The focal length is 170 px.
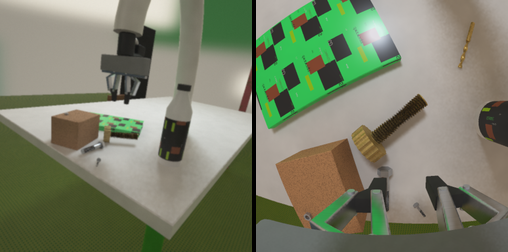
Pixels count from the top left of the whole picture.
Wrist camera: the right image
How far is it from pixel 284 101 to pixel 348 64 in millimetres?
110

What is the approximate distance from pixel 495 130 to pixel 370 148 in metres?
0.152

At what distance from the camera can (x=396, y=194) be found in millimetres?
254

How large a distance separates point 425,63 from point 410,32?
0.172 ft

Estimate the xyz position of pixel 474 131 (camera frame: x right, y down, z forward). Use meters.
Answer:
(0.140, 0.008, 0.238)

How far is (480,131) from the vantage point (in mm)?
224

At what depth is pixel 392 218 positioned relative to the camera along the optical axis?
260 millimetres

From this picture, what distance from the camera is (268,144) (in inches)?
10.10

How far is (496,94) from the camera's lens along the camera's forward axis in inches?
9.04

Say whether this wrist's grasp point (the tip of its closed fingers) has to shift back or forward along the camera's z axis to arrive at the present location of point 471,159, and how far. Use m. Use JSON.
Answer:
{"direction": "forward", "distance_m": 0.120}

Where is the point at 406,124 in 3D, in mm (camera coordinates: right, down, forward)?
(34, -3, 242)

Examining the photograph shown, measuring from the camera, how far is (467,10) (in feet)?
0.710

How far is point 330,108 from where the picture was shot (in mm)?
245

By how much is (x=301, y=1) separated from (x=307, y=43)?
102 mm

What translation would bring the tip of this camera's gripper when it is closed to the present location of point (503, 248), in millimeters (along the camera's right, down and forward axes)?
(16, -8, -91)

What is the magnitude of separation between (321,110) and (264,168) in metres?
0.162

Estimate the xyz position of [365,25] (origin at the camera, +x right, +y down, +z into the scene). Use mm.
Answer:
(-24, -139, 213)

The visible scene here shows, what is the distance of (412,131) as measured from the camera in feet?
0.795

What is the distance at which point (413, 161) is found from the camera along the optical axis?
0.811ft

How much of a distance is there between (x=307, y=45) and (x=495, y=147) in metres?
0.331

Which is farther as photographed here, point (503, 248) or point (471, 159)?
point (471, 159)
